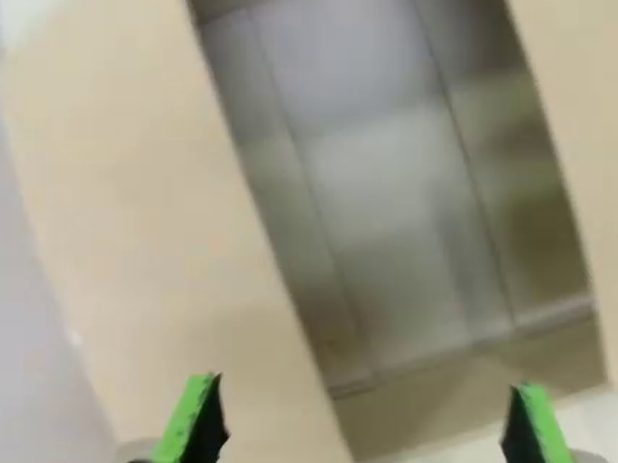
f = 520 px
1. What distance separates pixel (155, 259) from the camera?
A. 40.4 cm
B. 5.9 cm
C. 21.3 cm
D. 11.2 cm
C. 21.3 cm
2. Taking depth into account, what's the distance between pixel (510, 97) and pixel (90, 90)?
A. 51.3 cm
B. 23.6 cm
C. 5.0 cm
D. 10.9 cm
B. 23.6 cm
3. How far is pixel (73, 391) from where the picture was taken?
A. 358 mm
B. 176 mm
A. 358 mm
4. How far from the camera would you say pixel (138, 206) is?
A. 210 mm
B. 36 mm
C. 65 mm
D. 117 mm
A. 210 mm
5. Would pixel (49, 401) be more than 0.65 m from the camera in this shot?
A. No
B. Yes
A. No
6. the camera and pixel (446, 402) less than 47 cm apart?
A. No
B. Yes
B. Yes
